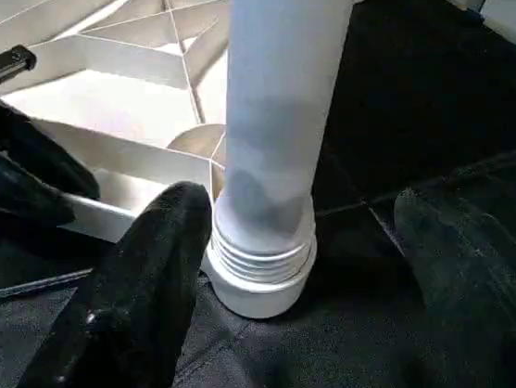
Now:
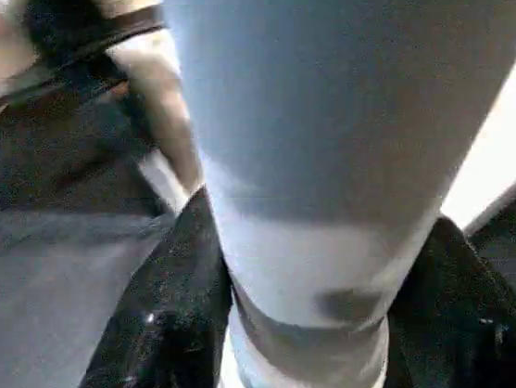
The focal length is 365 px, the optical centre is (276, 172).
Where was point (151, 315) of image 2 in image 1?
on the gripper
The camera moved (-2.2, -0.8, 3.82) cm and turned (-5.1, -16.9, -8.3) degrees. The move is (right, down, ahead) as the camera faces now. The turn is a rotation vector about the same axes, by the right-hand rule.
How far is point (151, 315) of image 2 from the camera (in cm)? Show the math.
Match in image 1: it moves with the camera, so can't triangulate
Depth by eye ~ 6.0 cm
